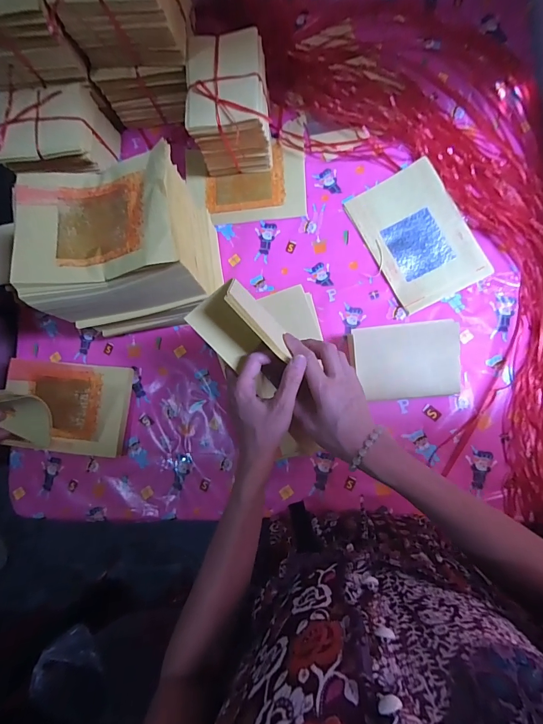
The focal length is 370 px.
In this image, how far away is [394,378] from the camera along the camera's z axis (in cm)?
57.1

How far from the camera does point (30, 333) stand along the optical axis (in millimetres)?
716

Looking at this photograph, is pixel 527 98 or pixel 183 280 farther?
pixel 527 98

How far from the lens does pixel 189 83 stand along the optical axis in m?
0.594

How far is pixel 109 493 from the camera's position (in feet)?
2.175

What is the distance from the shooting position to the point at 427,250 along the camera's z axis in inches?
25.25

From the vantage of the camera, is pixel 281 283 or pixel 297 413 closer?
pixel 297 413

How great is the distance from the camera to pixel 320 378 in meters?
0.402

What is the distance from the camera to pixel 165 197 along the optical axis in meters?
0.448

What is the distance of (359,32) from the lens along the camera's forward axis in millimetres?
693

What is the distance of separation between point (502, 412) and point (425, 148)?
47.4cm

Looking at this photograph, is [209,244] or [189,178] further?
[189,178]

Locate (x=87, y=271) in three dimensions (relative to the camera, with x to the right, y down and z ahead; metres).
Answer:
(-0.245, -0.121, 0.491)

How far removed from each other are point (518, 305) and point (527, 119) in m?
0.332

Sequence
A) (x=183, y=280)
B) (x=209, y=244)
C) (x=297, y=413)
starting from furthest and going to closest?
(x=209, y=244), (x=183, y=280), (x=297, y=413)

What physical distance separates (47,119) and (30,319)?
1.145ft

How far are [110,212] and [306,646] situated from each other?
516 millimetres

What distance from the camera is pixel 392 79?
66.7 cm

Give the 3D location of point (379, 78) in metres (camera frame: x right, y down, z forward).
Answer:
(0.197, -0.515, 0.669)

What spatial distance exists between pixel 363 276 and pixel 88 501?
63.6 cm

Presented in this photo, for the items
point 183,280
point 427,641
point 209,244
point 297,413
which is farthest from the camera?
point 209,244

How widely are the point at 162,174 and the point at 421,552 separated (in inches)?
19.96

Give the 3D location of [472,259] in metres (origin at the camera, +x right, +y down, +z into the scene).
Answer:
(0.345, -0.176, 0.630)
